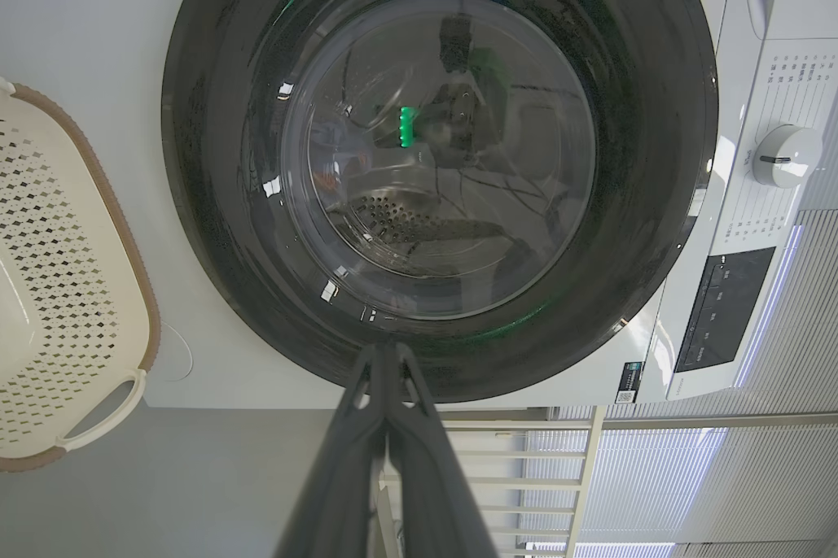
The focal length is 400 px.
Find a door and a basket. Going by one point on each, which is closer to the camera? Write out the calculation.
Door: at (642, 204), depth ≈ 32.5 cm
Basket: at (7, 268), depth ≈ 39.2 cm
Compare the depths: 32.5 < 39.2
Closer to the camera: door
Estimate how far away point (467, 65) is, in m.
0.33
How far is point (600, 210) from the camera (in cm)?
34.2
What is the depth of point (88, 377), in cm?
38.4
